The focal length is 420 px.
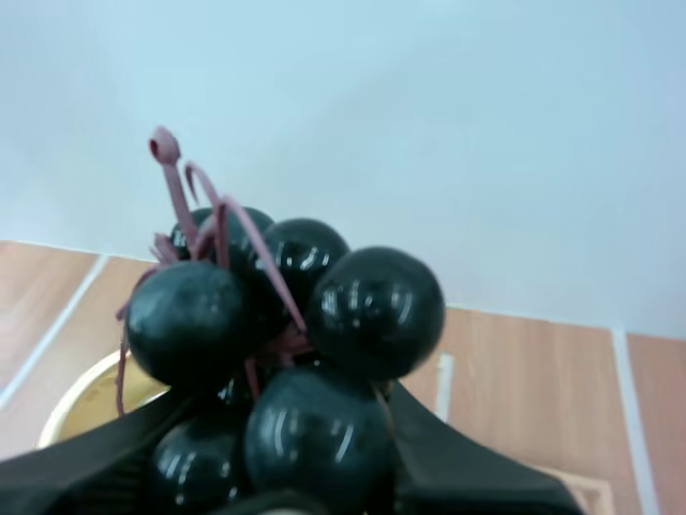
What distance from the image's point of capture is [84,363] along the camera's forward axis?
0.463 meters

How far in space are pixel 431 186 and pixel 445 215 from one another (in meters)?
0.033

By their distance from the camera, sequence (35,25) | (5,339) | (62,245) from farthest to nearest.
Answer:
(62,245) → (5,339) → (35,25)

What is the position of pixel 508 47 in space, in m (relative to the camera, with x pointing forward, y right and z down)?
(0.224, 0.088, -0.116)

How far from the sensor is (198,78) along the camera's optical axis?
304 mm

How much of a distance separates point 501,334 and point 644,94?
0.884 ft

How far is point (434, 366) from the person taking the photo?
421 mm

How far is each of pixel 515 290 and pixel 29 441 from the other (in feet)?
1.647

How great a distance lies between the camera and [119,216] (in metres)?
0.512

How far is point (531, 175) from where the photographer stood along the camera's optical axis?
28.7cm

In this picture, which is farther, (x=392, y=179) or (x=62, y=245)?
(x=62, y=245)

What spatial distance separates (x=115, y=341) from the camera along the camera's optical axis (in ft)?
1.563

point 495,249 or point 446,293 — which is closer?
point 495,249

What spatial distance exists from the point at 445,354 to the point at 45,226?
0.587 meters

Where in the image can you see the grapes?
(375, 311)

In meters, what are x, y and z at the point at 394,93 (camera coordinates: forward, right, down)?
(0.267, 0.030, -0.108)

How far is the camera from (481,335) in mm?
436

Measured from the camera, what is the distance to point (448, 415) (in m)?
0.388
